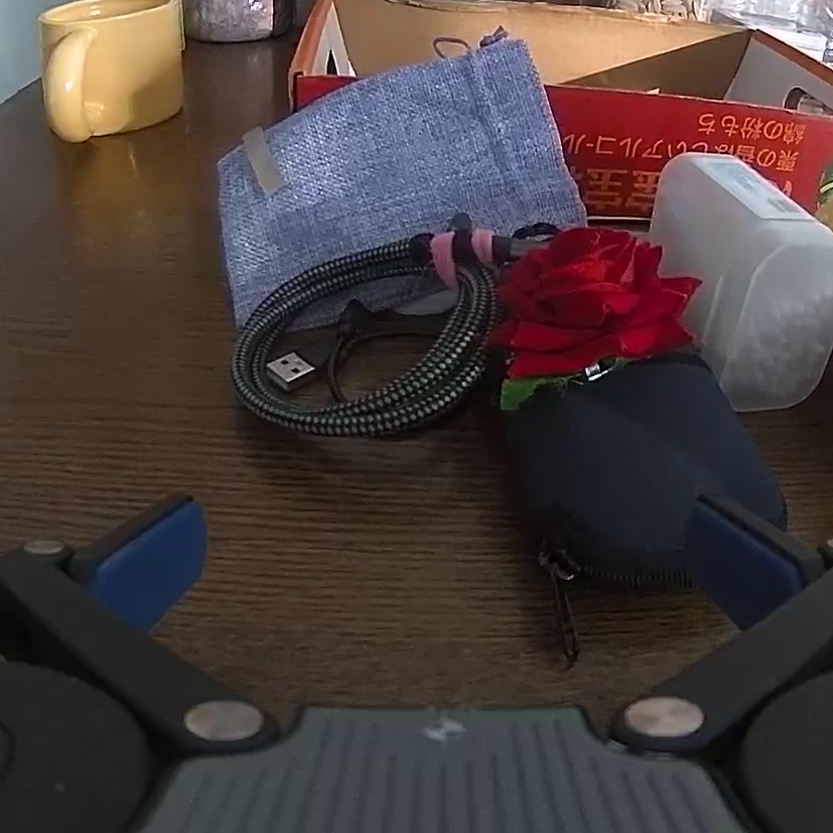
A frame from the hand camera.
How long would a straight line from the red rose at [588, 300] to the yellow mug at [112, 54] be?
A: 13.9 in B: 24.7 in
A: 13.9 in
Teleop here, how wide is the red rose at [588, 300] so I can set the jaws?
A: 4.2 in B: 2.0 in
B: 2.0 in
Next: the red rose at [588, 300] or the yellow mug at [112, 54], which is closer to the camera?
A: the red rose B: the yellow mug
A: the red rose
